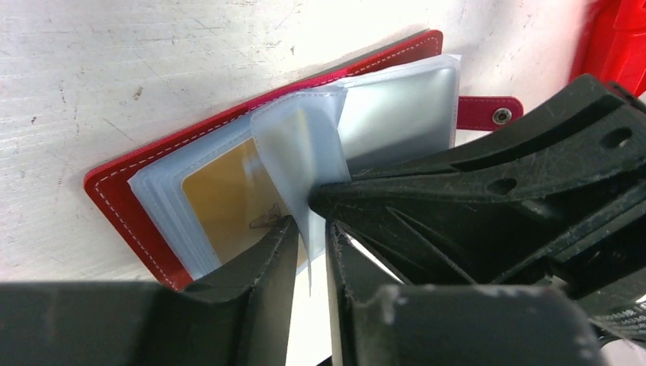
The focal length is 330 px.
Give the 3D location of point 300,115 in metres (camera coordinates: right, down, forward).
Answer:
(-0.008, -0.027, 0.127)

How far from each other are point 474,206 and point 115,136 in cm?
12.6

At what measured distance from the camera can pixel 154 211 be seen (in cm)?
10.9

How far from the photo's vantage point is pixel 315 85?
131 millimetres

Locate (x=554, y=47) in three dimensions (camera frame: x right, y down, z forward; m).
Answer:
(0.175, -0.105, 0.244)

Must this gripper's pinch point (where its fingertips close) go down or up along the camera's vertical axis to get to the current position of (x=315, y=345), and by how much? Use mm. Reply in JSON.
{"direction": "down", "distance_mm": 113}

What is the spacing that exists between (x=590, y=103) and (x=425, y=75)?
59mm

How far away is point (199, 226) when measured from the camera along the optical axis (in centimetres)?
11.7

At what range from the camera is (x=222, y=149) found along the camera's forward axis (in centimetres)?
11.2

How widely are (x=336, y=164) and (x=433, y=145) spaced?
2.08 inches

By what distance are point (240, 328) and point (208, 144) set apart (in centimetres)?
7.6

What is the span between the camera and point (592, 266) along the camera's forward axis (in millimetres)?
112

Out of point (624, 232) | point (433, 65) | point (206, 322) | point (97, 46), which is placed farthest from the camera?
point (433, 65)

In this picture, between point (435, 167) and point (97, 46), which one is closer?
point (97, 46)

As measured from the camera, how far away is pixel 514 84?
0.779ft

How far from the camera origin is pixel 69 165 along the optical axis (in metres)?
0.098

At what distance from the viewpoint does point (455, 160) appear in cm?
13.6

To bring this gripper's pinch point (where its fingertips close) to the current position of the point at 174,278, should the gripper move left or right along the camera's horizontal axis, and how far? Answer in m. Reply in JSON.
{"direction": "left", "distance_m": 0.056}

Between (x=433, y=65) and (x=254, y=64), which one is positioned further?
(x=433, y=65)

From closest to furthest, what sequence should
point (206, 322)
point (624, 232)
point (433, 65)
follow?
point (206, 322) → point (624, 232) → point (433, 65)

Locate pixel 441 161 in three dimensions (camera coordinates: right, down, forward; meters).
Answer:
(0.051, -0.011, 0.139)

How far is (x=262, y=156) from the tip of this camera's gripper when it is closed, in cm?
4.3

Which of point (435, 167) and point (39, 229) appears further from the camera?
point (435, 167)

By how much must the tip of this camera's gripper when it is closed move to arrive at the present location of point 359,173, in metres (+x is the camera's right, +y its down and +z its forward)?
(0.023, -0.023, 0.005)

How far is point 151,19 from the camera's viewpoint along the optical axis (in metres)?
0.091

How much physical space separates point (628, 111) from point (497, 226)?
0.053 m

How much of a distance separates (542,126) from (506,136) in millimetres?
13
